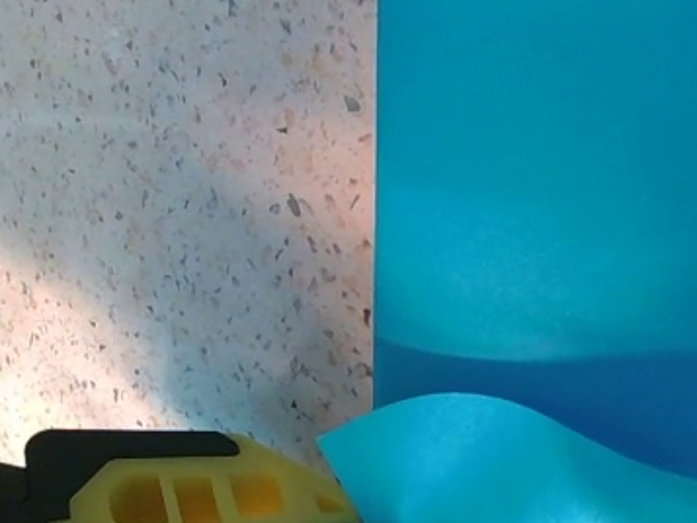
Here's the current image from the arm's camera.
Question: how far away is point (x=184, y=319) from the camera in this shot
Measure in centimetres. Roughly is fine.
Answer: 20 cm

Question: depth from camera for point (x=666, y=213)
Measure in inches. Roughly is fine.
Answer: 5 in

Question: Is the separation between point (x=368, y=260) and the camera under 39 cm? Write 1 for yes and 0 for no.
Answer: 1

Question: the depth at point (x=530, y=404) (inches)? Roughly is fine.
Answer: 5 in

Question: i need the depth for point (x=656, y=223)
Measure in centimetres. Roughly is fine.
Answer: 12 cm

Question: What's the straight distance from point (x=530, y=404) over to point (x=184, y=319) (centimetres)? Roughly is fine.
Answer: 10 cm

